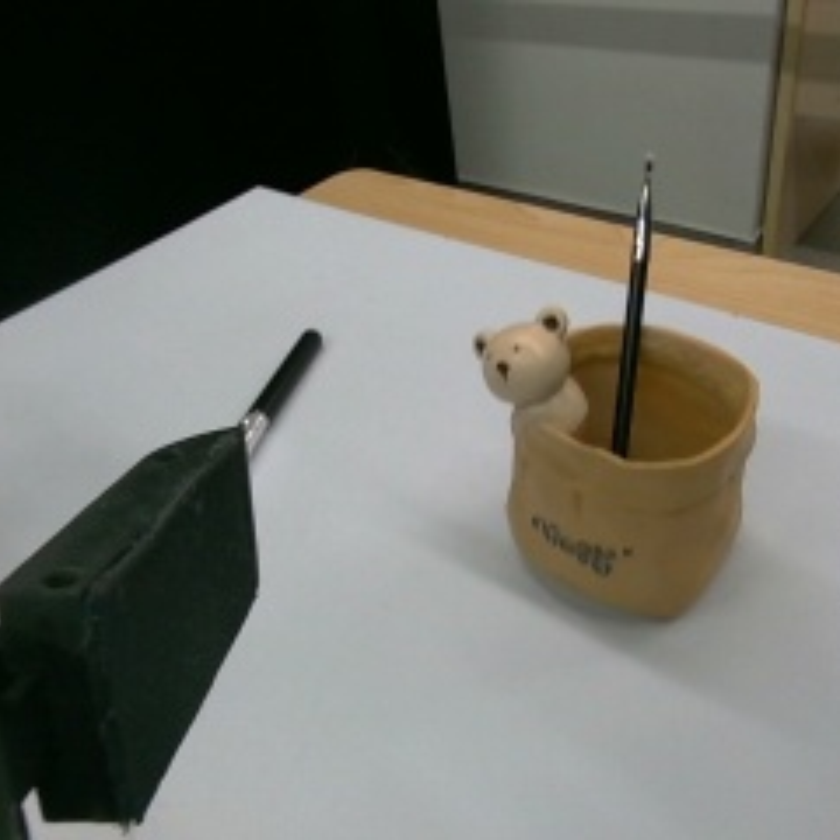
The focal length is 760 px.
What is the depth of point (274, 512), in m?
0.329
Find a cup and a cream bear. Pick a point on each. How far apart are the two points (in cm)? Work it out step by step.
Cup: pixel (624, 519), depth ≈ 23.2 cm
Cream bear: pixel (519, 351), depth ≈ 22.6 cm
Difference in the image plane ≈ 6.0 cm
Depth difference = 23.2 - 22.6 = 0.6 cm
Total distance = √(difference in the image plane² + depth difference²) = √(6.0² + 0.6²) = 6.0 cm
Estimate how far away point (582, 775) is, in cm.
22.8
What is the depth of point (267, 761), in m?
0.243
